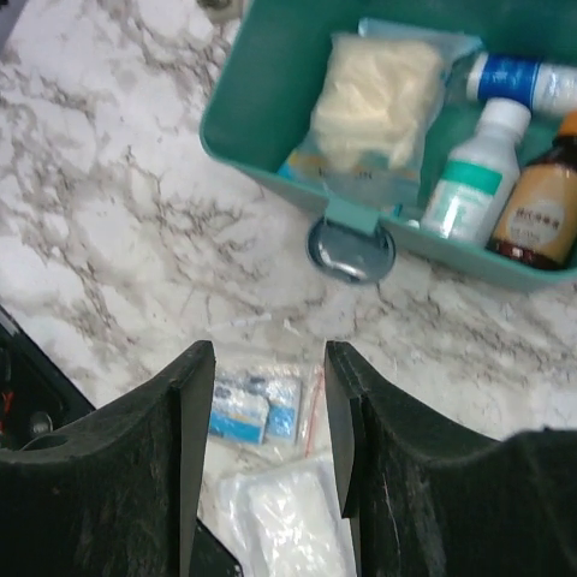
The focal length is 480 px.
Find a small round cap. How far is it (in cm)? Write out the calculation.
Location: (503, 113)
Endpoints: (485, 107), (527, 125)
Apparent span = √((527 - 485)² + (125 - 107)²) = 46 px
True span ≈ 2.7 cm
Depth = focal length × true span / apparent span = 480 × 2.7 / 46 = 28.2 cm
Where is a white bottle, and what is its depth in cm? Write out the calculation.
Location: (482, 171)
Endpoints: (448, 156), (513, 184)
Apparent span = √((513 - 448)² + (184 - 156)²) = 71 px
True span ≈ 4.3 cm
Depth = focal length × true span / apparent span = 480 × 4.3 / 71 = 29.1 cm
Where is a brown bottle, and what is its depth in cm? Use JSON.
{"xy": [554, 195], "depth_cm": 26.7}
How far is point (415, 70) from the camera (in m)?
0.294
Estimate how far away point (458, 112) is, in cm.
32.8
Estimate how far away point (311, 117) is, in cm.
33.0
